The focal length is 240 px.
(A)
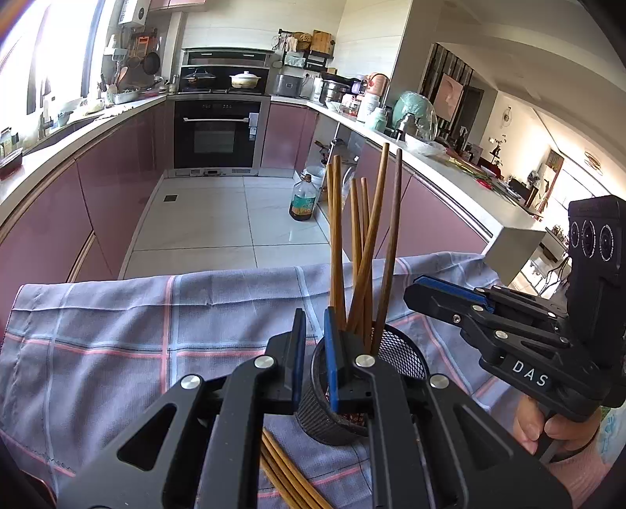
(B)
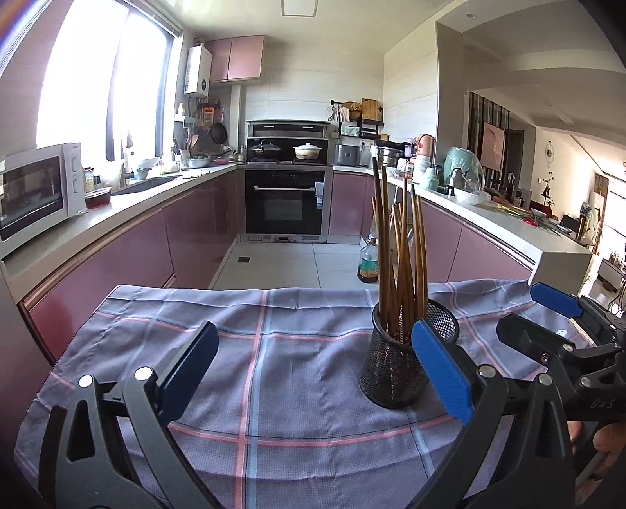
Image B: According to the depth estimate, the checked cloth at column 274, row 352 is 0.28 m from the camera.
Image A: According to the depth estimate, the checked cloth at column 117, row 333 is 0.18 m from the camera.
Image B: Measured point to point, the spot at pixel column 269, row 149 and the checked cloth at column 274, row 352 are 2.22 m apart.
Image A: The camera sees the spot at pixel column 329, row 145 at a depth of 1.69 m.
